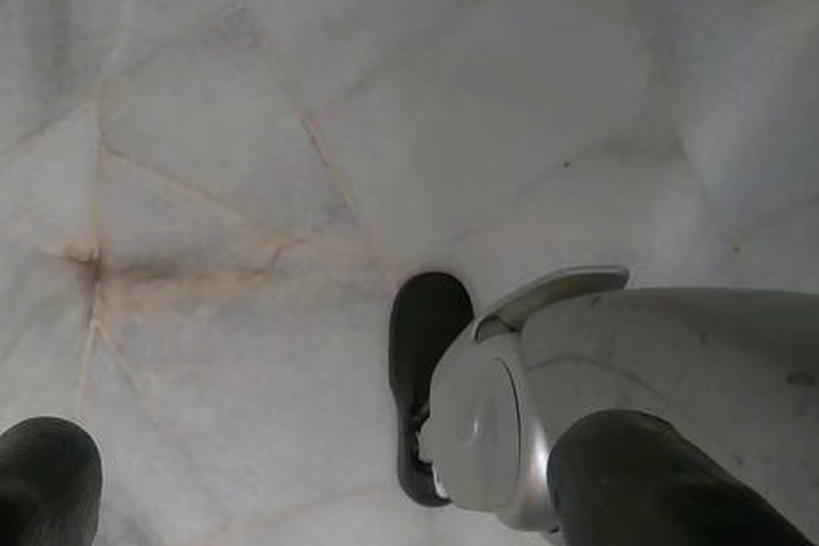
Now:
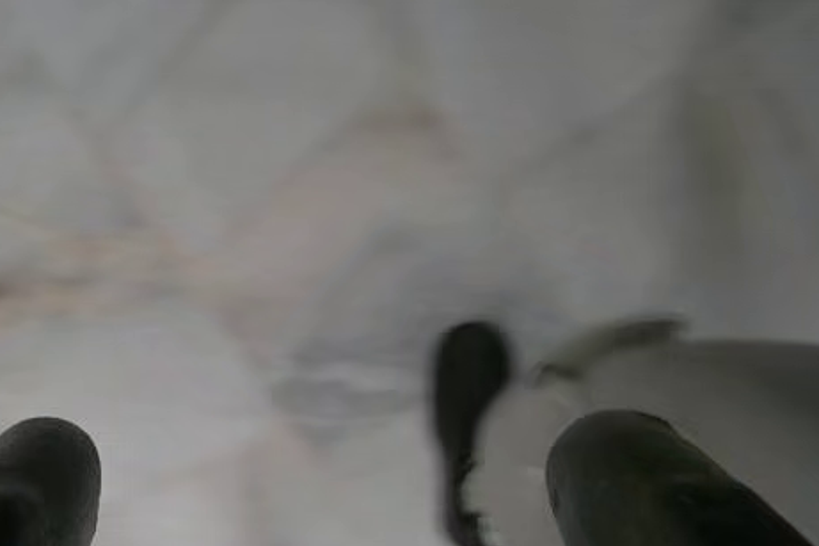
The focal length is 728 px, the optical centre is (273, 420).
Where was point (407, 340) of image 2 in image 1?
hidden
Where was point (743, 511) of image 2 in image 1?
on the gripper
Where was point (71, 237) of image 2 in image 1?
[263, 222]
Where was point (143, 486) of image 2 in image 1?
[308, 497]
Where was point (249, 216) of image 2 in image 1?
[465, 222]
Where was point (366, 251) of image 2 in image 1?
hidden
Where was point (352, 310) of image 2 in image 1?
hidden
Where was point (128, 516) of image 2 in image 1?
[288, 527]
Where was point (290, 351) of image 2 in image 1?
hidden
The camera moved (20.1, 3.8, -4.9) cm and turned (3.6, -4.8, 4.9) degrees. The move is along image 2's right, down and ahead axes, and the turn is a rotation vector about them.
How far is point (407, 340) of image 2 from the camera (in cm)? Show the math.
In image 1: hidden, so can't triangulate
Estimated depth ≈ 59.3 cm
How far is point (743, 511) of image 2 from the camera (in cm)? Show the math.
In image 1: it moves with the camera, so can't triangulate
Estimated depth ≈ 7.2 cm
